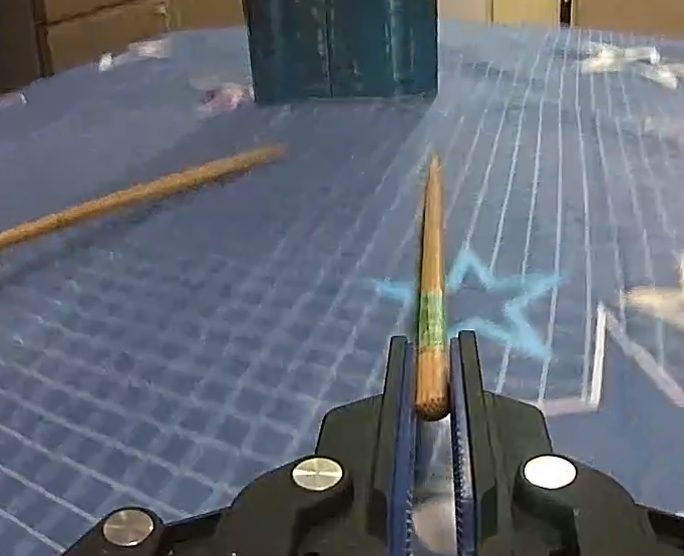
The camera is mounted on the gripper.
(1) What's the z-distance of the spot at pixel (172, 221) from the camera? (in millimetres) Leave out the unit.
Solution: 298
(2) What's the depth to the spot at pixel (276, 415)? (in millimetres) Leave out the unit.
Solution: 179
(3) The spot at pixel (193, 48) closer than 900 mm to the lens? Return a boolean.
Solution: true
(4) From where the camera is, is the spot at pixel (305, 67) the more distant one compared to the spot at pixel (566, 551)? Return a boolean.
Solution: true
